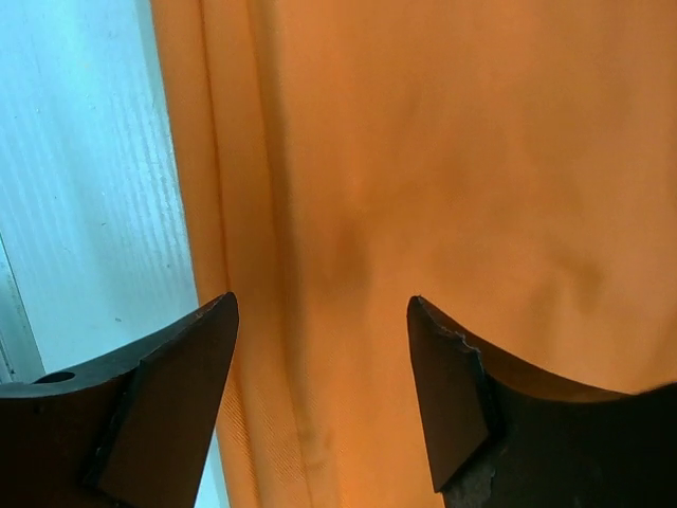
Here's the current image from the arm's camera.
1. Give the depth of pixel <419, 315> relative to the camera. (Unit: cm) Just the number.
13.3
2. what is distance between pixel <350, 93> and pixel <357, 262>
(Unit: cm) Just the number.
7.7
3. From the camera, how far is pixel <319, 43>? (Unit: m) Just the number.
0.170
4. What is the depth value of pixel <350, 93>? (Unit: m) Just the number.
0.179
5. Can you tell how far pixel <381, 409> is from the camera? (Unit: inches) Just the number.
8.9
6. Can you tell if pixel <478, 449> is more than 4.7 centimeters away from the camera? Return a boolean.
true
